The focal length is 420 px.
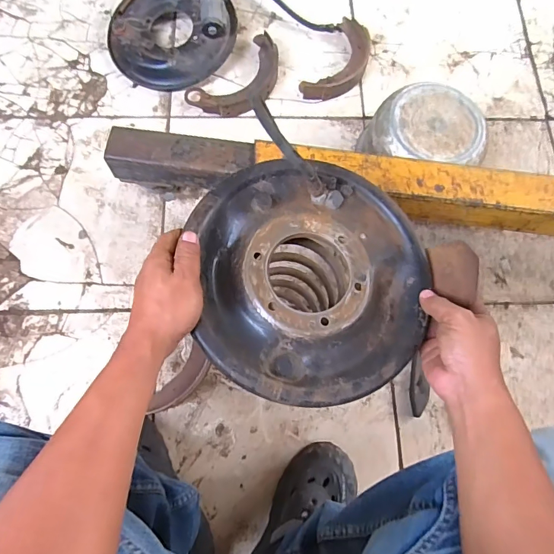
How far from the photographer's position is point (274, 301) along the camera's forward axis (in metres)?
0.43

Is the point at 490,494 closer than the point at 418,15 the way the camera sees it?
Yes

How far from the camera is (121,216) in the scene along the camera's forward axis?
78.8 centimetres

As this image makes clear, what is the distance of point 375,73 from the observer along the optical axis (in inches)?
35.67

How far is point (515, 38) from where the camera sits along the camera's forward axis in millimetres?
949

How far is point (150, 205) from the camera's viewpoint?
2.608 feet

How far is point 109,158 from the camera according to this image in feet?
2.13

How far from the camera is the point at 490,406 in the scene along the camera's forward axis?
0.35 meters

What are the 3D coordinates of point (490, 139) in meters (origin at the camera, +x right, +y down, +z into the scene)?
(0.446, -0.288, 0.876)

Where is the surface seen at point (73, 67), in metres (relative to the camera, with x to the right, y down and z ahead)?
(-0.429, -0.442, 0.888)

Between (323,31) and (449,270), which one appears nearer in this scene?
(449,270)

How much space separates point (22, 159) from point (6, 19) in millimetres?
347

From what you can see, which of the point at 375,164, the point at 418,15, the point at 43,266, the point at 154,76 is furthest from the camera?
the point at 418,15

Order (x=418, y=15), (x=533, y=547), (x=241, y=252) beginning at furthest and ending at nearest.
(x=418, y=15) → (x=241, y=252) → (x=533, y=547)

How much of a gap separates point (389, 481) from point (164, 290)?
1.106 ft

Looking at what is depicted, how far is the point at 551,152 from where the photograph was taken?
870mm

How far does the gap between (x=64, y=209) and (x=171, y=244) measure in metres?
0.49

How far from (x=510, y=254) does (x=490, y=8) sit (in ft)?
1.98

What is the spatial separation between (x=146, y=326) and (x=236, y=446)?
0.39 m

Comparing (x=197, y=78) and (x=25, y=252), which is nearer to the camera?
(x=25, y=252)

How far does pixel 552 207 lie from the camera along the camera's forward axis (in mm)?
648

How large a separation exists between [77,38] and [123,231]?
468 mm

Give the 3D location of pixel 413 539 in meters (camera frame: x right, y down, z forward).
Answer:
(0.118, 0.226, 0.361)
